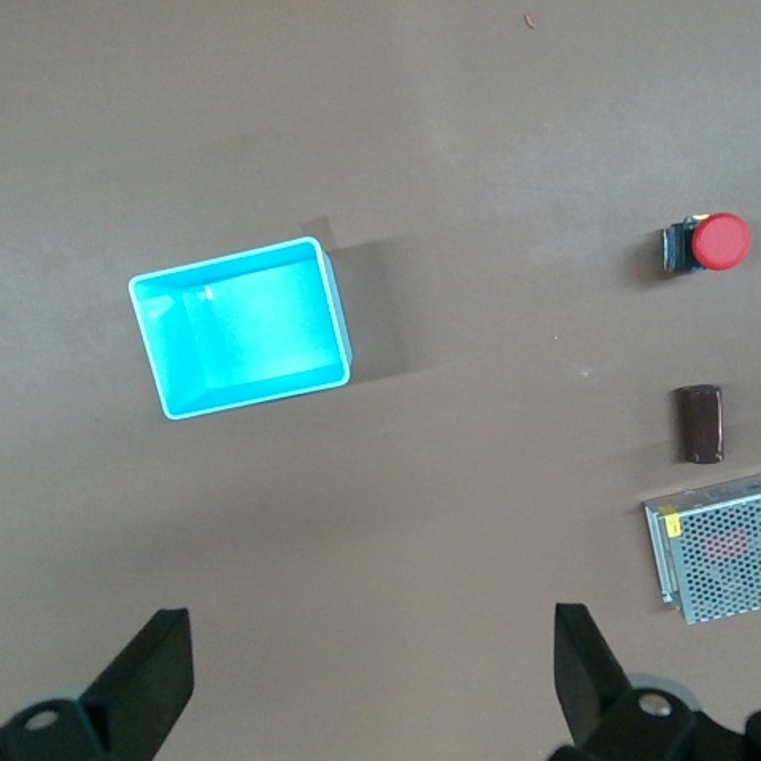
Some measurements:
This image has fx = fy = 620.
Could you work out how far sideways the hand needs to shift to line up with the red button at column 722, row 239? Roughly is fine.
Answer:
right: 22 cm
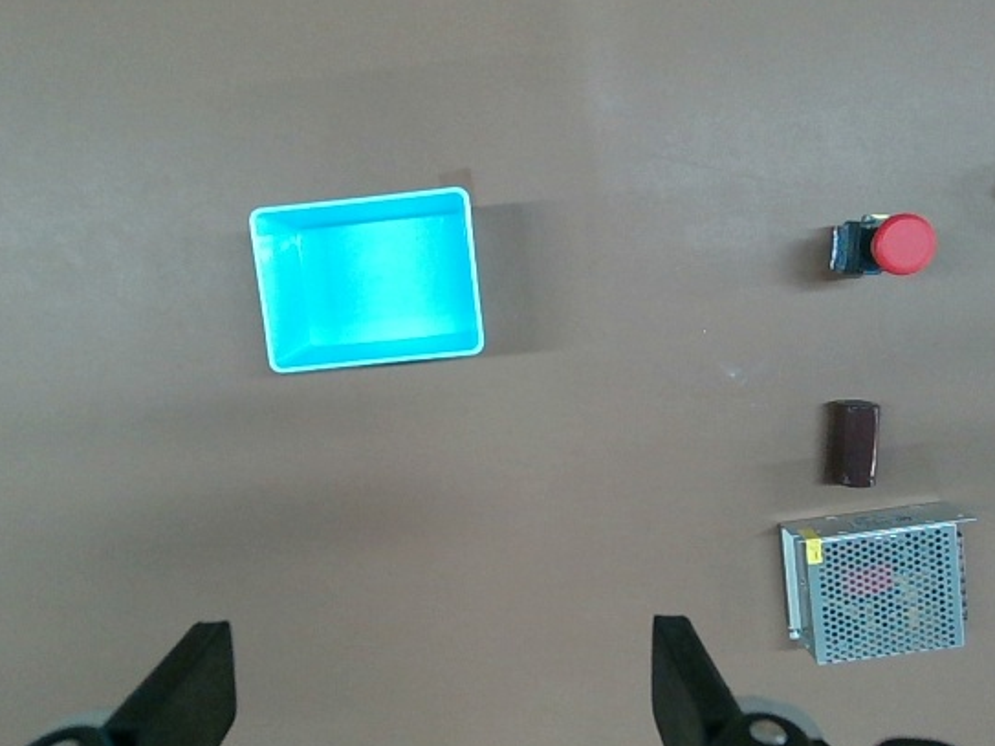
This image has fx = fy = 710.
Could you work out how far sideways the hand needs to shift to line up with the red button at column 902, row 241? Roughly is fine.
Answer:
right: 27 cm
